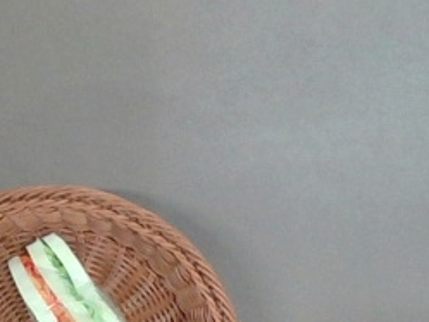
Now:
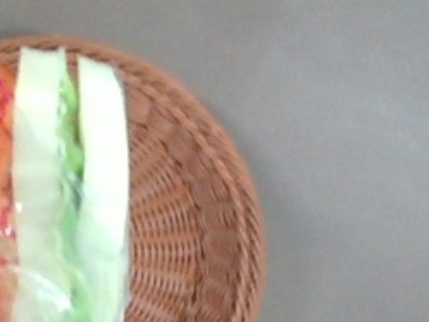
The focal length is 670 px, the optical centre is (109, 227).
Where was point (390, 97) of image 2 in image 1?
[272, 125]
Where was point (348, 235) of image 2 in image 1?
[293, 245]
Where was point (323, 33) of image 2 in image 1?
[196, 100]
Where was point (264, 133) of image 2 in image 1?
[187, 195]
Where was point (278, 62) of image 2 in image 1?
[172, 137]
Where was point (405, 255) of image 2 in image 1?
[347, 242]
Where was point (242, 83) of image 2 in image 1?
[151, 164]
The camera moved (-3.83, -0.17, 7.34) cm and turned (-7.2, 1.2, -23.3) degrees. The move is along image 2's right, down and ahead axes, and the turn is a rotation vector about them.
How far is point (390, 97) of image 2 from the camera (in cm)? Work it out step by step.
Same point in image 1: (272, 125)
Lens distortion: small
With the camera's turn undone = (272, 125) rotated by (7.2, -1.2, 23.3) degrees = (305, 112)
Parallax in x = 305 - 390 = -85 px
Pixels from centre = 305 - 109 = 196 px
Depth = (focal length × move right - pixels from centre × move ahead) / parallax = (670 × (-3.83) - 196 × 7.34) / (-85) = (-2566.1 - 1438.64) / (-85) = -4004.74 / (-85) = 47.1 cm
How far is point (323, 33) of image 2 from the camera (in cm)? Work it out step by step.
Same point in image 1: (196, 100)
Lens distortion: small
With the camera's turn undone = (196, 100) rotated by (7.2, -1.2, 23.3) degrees = (246, 57)
Parallax in x = 246 - 323 = -77 px
Pixels from centre = 246 - 109 = 137 px
Depth = (focal length × move right - pixels from centre × move ahead) / parallax = (670 × (-3.83) - 137 × 7.34) / (-77) = (-2566.1 - 1005.58) / (-77) = -3571.68 / (-77) = 46.4 cm
